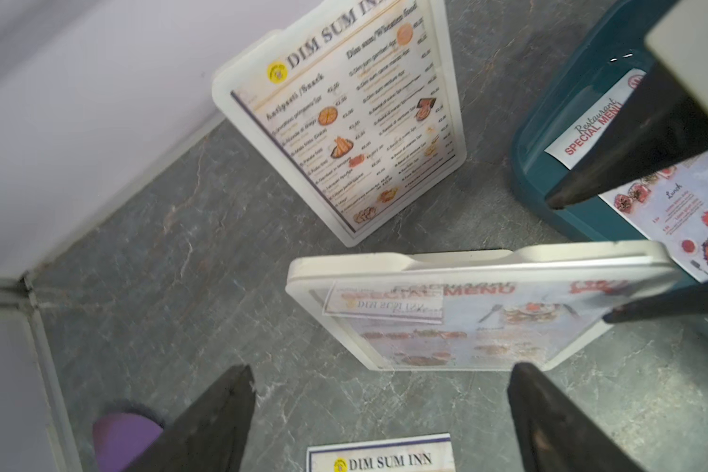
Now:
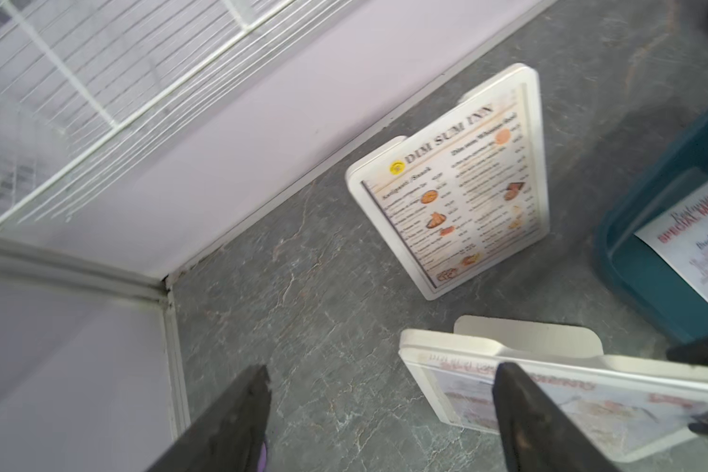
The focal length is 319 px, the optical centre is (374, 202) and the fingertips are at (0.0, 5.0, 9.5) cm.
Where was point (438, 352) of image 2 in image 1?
[335, 279]
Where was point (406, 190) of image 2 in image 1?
[297, 106]
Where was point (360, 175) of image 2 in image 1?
[228, 83]
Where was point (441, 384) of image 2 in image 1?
[354, 327]
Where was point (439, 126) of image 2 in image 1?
[325, 13]
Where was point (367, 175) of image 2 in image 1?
[237, 83]
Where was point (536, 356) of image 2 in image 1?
[452, 263]
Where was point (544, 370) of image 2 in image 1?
[460, 277]
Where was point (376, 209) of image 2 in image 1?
[262, 134]
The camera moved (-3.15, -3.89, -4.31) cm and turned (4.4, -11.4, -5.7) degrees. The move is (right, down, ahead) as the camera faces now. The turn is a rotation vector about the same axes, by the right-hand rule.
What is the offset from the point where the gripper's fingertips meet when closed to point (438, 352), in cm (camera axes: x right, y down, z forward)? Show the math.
Same point in image 1: (335, 279)
Lens distortion: small
Without the rotation = (335, 279) rotated by (-4.4, 11.4, 5.7) degrees = (390, 304)
Shift in x = 390 - 438 = -48 px
Pixels from centre = 390 - 374 = 16 px
Depth = (focal length · move right - pixels from centre · move ahead) / shift = (319 · (-3.15) - 16 · (-4.31)) / (-48) = (-1004.85 - (-68.96)) / (-48) = -935.89 / (-48) = 19.5 cm
Right of the camera ≈ 3.9 cm
Down from the camera ≈ 8.6 cm
Offset = (right, down, depth) - fingertips = (3.9, 8.6, 19.5) - (0.0, 5.0, 9.5) = (3.9, 3.6, 10.0) cm
Between the fingers? no
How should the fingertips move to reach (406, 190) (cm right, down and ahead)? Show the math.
Same point in image 1: (297, 106)
Lens distortion: small, but non-square pixels can throw off triangulation
Depth ≈ 28.2 cm
Right of the camera = (x - centre x) · depth / focal length = (406 - 374) · 28.2 / 319 = 2.8 cm
Down from the camera = (y - centre y) · depth / focal length = (190 - 202) · 28.2 / 319 = -1.1 cm
Offset = (right, down, depth) - fingertips = (2.8, -1.1, 28.2) - (0.0, 5.0, 9.5) = (2.8, -6.1, 18.7) cm
Between the fingers? no
